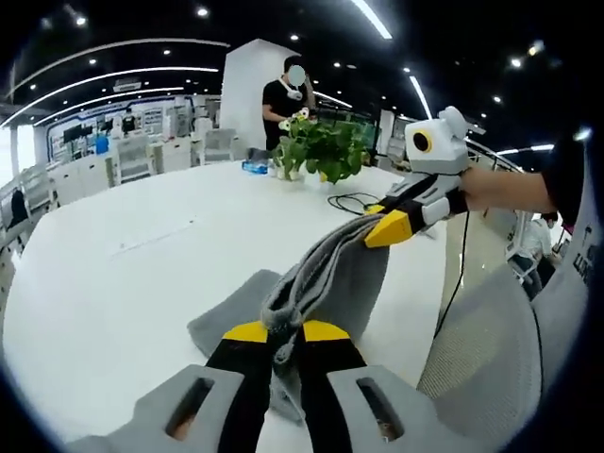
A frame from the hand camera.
The white tabletop near (142,274) sits 29.7cm from the camera.
The camera sees pixel (416,293) at a depth of 34.8cm.
The leafy green plant near (321,146) lies at roughly 68.7cm from the camera.
A string stretched from the white tabletop near (142,274) to the grey towel near (326,274) would measure 35.5cm.
The camera is separated from the grey towel near (326,274) by 14.6cm.
Straight-line distance, pixel (292,136) to pixel (423,131): 68.3cm.
